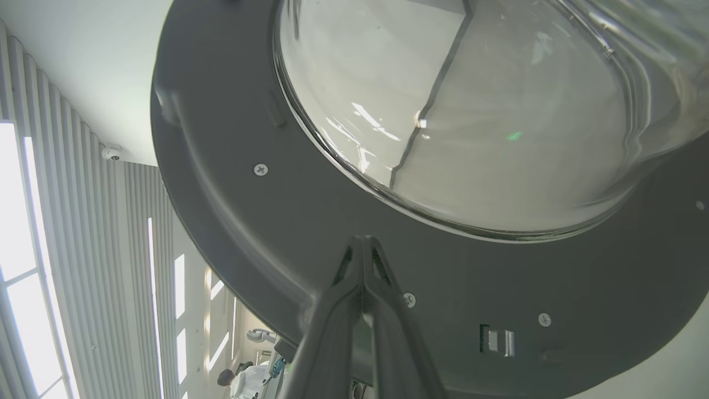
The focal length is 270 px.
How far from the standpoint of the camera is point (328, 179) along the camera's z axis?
0.381 feet

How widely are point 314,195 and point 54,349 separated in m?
2.090

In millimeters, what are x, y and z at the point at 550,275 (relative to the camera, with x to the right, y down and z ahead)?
(81, 31, 110)

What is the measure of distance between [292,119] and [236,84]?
0.094ft

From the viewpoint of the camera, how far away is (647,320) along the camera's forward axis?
0.376 ft

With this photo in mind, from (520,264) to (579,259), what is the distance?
2.9 centimetres

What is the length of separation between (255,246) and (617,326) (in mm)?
158

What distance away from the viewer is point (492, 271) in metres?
0.112

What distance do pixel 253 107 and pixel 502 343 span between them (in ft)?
0.475

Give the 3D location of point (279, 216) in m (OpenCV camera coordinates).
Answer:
(-0.030, 0.007, 0.114)

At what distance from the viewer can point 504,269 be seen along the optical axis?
0.366 ft

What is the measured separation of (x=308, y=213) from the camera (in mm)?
113

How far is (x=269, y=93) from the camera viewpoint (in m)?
0.123

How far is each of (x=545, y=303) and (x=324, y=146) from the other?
0.374 feet

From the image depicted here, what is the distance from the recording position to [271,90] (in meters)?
0.125

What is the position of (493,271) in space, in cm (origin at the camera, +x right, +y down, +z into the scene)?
(5.8, 3.0, 11.2)

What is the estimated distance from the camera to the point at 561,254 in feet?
0.381

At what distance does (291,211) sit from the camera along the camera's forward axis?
11.3cm
